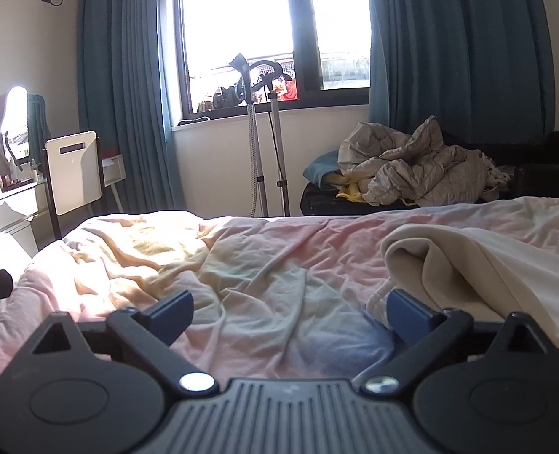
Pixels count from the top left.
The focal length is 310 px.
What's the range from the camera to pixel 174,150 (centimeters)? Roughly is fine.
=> approx. 180 cm
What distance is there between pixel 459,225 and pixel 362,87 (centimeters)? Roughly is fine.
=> approx. 134 cm
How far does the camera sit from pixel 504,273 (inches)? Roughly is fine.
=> approx. 8 in
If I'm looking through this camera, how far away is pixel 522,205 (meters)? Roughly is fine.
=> approx. 0.55 m
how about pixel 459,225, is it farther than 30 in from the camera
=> no
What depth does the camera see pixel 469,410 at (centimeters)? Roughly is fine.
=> approx. 4 cm
